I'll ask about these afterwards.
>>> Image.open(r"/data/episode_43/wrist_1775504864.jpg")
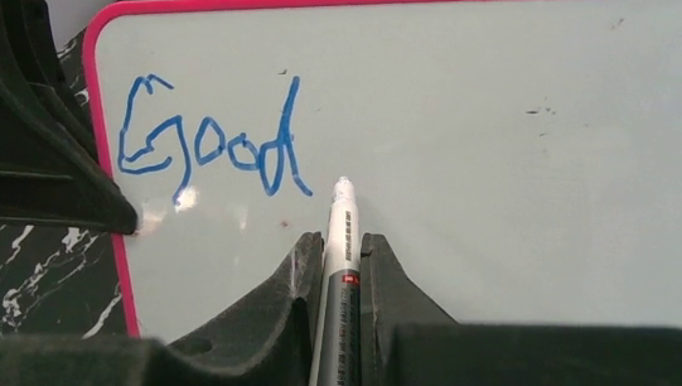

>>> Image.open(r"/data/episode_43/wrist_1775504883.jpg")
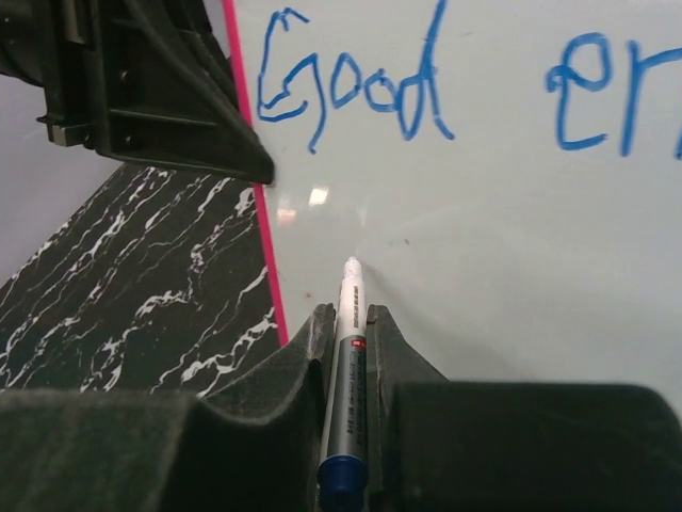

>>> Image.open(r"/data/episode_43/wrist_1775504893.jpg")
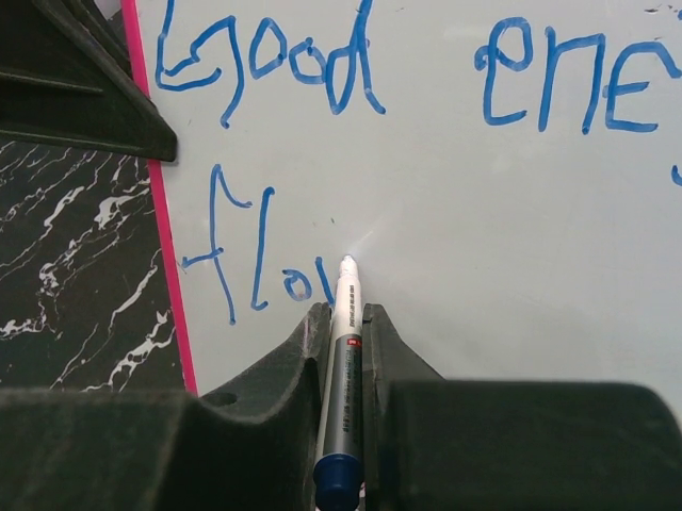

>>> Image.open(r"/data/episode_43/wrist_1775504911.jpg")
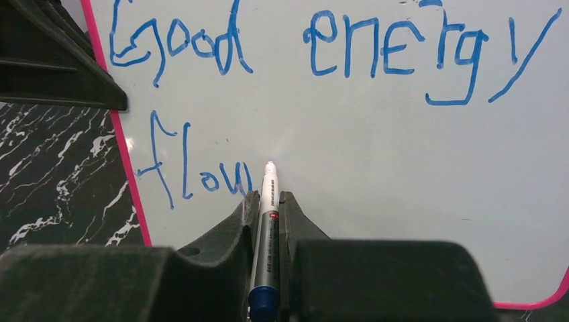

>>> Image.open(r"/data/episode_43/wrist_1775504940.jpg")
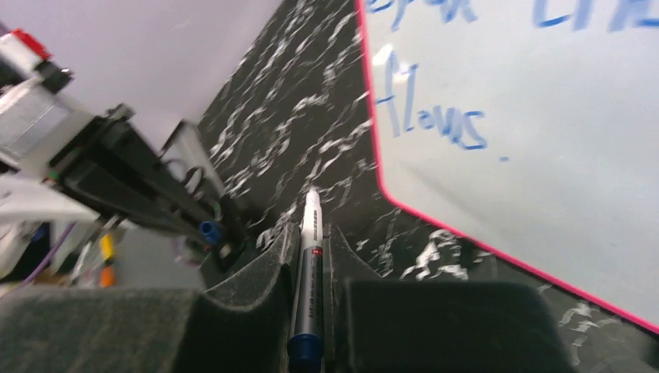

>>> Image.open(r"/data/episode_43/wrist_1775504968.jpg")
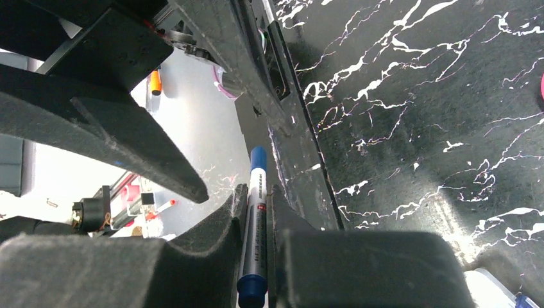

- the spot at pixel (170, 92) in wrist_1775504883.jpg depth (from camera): 8.8 inches
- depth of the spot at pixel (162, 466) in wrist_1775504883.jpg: 1.2 inches
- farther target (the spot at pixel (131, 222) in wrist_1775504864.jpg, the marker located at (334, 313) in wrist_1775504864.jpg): the spot at pixel (131, 222) in wrist_1775504864.jpg
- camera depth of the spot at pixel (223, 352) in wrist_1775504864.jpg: 2.8 inches
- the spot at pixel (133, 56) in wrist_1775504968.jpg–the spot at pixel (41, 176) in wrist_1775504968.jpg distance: 86.4 inches
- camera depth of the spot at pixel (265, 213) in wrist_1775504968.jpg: 3.9 inches
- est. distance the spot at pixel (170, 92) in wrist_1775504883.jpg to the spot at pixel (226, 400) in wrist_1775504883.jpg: 7.6 inches
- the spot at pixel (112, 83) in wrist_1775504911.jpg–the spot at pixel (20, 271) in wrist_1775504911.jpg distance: 7.8 inches
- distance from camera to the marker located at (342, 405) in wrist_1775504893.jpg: 4.1 inches
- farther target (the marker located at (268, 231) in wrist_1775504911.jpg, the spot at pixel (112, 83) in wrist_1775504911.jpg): the spot at pixel (112, 83) in wrist_1775504911.jpg
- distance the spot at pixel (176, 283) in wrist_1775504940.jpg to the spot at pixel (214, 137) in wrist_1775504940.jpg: 11.6 inches
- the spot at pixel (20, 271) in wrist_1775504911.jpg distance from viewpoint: 1.3 inches
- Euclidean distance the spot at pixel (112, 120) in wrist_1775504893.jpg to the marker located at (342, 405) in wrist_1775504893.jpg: 6.3 inches
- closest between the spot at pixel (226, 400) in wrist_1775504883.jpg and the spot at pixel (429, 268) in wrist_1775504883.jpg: the spot at pixel (226, 400) in wrist_1775504883.jpg
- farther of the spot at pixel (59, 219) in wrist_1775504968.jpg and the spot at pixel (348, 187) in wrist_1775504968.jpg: the spot at pixel (59, 219) in wrist_1775504968.jpg
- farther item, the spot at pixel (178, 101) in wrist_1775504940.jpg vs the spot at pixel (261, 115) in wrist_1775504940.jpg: the spot at pixel (178, 101) in wrist_1775504940.jpg
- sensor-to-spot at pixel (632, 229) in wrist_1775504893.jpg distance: 7.0 inches
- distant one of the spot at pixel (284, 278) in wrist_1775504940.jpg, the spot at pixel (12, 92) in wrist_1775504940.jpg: the spot at pixel (12, 92) in wrist_1775504940.jpg
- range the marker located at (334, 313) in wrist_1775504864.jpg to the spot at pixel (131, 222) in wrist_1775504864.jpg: 7.0 inches
